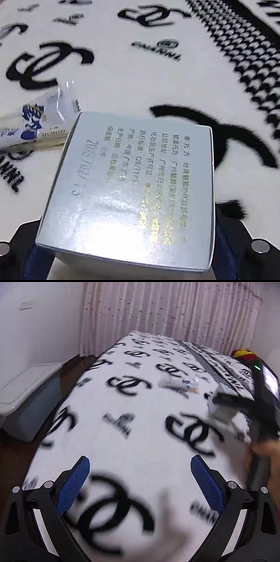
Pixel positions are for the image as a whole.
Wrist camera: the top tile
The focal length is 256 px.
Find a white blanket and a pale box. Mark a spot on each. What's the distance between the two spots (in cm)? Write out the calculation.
White blanket: at (171, 63), depth ~ 26.0 cm
Pale box: at (129, 192), depth ~ 9.0 cm
Offset in the image plane ~ 10.5 cm
Depth offset = 26.0 - 9.0 = 17.0 cm
Total distance = sqrt(offset in the image plane**2 + depth offset**2) = sqrt(10.5**2 + 17.0**2) = 20.0 cm
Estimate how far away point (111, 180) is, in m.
0.093
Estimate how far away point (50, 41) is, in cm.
33.4
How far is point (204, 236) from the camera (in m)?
0.079
